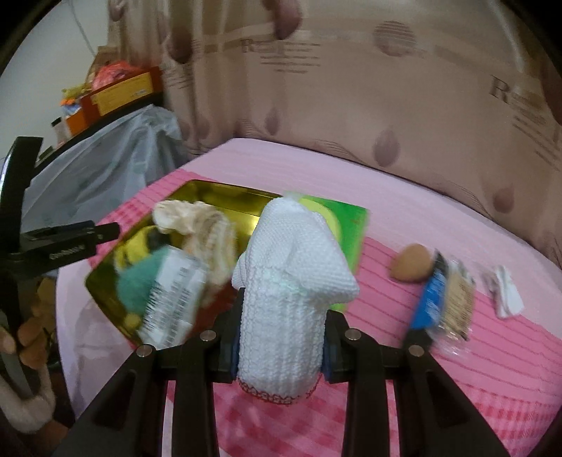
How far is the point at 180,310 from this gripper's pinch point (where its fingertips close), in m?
0.11

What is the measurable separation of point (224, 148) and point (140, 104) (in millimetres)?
506

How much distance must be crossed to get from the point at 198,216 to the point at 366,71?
38.4cm

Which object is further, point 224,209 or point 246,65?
point 246,65

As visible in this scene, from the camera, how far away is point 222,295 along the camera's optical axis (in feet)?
0.59

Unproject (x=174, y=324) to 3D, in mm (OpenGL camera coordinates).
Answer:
(-98, -81, -174)

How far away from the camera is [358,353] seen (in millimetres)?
66

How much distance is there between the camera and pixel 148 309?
18.4 centimetres

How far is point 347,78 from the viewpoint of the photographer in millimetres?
319

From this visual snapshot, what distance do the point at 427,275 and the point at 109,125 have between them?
39.01 inches

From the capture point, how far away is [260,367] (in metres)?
0.07

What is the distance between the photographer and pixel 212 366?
2.60 inches

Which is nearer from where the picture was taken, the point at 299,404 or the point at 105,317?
the point at 299,404

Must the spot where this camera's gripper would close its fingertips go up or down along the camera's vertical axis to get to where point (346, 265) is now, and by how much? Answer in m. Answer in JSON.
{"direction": "up", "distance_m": 0.024}

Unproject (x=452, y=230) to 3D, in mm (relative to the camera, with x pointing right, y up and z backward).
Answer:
(290, 12, -279)

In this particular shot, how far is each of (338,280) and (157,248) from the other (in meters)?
0.25

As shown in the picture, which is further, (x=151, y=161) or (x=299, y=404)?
(x=151, y=161)

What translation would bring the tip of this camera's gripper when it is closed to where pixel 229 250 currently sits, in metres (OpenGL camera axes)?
(-0.059, 0.022, -0.119)

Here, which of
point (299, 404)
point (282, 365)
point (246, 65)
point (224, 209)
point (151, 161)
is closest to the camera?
point (282, 365)

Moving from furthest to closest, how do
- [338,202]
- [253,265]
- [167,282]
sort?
[338,202] → [167,282] → [253,265]

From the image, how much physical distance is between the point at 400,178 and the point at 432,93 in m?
0.19

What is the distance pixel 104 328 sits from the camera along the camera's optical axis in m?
0.19

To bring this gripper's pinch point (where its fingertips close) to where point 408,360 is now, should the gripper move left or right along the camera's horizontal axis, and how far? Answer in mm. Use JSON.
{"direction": "right", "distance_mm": 46}

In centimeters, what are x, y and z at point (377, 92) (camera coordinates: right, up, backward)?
(18.2, 26.8, -30.6)

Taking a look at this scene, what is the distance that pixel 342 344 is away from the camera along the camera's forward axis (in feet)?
0.25

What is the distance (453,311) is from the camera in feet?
0.56

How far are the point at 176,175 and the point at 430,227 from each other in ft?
1.72
